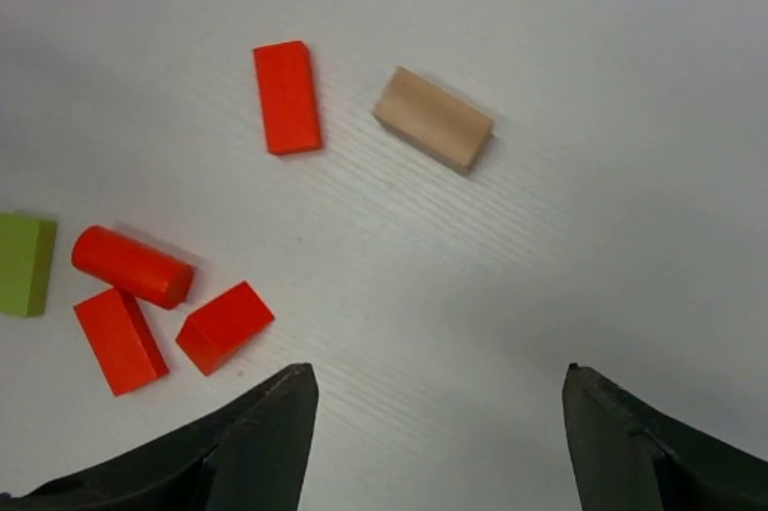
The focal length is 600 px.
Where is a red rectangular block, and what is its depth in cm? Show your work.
Position in the image: (284, 73)
Edges: (280, 45), (296, 152)
Size in the image = sqrt((296 - 280)**2 + (152 - 45)**2) = 108 px
Actual size ~ 5.0 cm
Depth = focal length * actual size / size in the image = 600 * 5.0 / 108 = 27.8 cm
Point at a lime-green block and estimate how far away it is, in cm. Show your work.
Position in the image: (22, 240)
Edges: (10, 315), (25, 216)
Size in the image = sqrt((25 - 10)**2 + (315 - 216)**2) = 100 px
Actual size ~ 4.9 cm
Depth = focal length * actual size / size in the image = 600 * 4.9 / 100 = 29.4 cm
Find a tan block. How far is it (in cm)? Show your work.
Position in the image: (446, 129)
Edges: (384, 92), (482, 149)
Size in the image = sqrt((482 - 384)**2 + (149 - 92)**2) = 113 px
Actual size ~ 4.9 cm
Depth = focal length * actual size / size in the image = 600 * 4.9 / 113 = 26.0 cm
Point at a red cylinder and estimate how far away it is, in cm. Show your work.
Position in the image: (113, 258)
Edges: (77, 242), (188, 291)
Size in the image = sqrt((188 - 77)**2 + (291 - 242)**2) = 121 px
Actual size ~ 5.4 cm
Depth = focal length * actual size / size in the image = 600 * 5.4 / 121 = 26.8 cm
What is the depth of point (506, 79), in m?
0.282
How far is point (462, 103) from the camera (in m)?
0.260
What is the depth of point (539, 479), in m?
0.295
